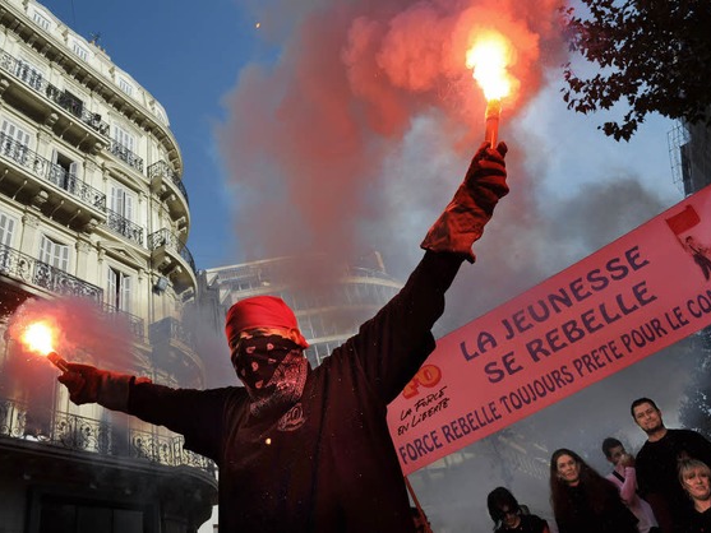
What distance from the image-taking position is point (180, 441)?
1573 cm

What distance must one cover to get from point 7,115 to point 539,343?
17147 mm

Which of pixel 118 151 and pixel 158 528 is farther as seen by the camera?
pixel 118 151

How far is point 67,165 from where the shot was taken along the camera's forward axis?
18654 mm

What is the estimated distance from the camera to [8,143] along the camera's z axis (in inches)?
649

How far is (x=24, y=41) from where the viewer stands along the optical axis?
19126 mm

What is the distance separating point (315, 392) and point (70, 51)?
21452mm

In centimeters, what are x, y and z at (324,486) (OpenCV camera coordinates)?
(-11, 80, 218)

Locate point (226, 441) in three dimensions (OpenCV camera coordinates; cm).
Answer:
(-56, 76, 259)

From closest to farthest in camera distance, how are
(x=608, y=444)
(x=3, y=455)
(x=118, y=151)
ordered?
(x=608, y=444) < (x=3, y=455) < (x=118, y=151)

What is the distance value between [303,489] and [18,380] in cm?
1366

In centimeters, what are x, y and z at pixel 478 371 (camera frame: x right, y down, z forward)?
(118, 102, 575)

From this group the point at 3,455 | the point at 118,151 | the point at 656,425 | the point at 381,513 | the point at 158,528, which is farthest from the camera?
the point at 118,151

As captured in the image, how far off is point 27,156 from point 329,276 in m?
11.2

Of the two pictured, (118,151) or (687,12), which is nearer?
(687,12)

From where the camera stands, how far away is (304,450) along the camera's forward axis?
231cm

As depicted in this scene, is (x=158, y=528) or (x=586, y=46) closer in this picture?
(x=586, y=46)

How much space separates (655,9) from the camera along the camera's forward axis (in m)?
7.42

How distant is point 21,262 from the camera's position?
48.7 ft

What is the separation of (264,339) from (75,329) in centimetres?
1398

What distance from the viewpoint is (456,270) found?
7.16 feet

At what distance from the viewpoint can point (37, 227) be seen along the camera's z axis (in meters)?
16.2

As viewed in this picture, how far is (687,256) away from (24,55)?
66.0 ft
